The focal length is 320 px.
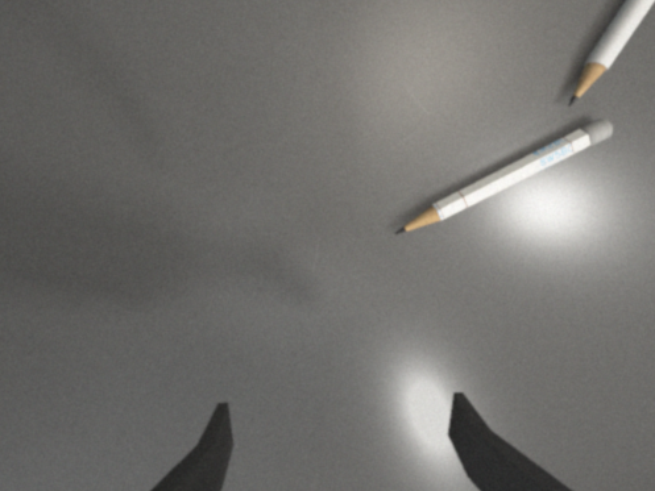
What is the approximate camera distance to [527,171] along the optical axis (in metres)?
0.163

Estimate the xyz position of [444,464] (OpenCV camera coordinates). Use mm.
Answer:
(97, 180, 258)

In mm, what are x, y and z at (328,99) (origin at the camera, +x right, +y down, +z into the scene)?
(1, -73, 159)

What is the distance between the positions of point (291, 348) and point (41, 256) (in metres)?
0.160

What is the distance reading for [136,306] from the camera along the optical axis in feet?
0.657

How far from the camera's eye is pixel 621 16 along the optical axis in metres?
0.142

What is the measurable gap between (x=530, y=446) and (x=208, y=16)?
0.362m

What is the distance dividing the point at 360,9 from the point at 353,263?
128 millimetres

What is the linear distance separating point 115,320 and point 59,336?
4.0cm

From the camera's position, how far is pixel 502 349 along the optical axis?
0.217 metres

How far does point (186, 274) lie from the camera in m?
0.193

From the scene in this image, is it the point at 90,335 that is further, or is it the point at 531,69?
the point at 90,335

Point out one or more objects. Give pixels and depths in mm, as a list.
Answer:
- pencil (513,173): 163 mm

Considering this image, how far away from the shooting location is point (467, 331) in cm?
21.1

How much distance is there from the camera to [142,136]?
164mm

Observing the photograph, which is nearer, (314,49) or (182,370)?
(314,49)

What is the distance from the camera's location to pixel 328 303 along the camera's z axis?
0.662 feet

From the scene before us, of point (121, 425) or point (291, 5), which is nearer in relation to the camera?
point (291, 5)
